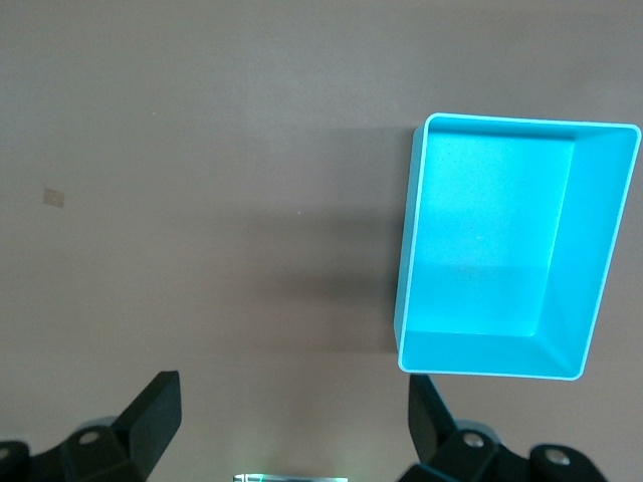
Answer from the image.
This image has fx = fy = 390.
The distance between the camera and point 611,365 comes out to 60 centimeters.
The distance between the camera and point 595,168 comes out to 49 centimeters.
The distance between the camera and point 450,455 comes out to 10 centimeters.
The distance between the camera and point 308,249 comes out to 57 centimeters.
The distance between the camera and point 403,306 comes out to 49 centimeters.
The distance between the camera and point 421,28 comes out to 50 centimeters.
